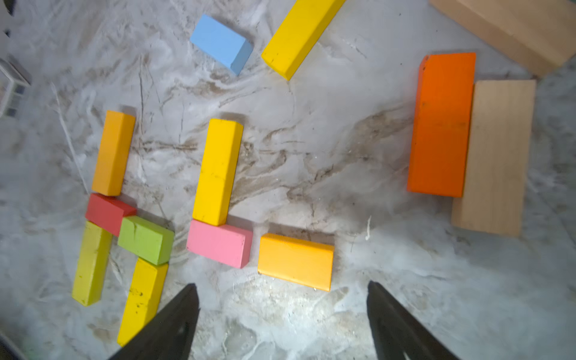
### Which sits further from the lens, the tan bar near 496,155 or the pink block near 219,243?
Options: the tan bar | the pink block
the pink block

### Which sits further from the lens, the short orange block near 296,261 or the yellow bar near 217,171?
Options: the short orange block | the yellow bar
the yellow bar

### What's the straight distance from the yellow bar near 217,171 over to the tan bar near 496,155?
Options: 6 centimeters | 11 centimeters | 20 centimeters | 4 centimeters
20 centimeters

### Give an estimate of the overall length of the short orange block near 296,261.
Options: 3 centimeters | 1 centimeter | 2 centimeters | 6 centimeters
6 centimeters

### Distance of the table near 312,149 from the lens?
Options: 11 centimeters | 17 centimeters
17 centimeters

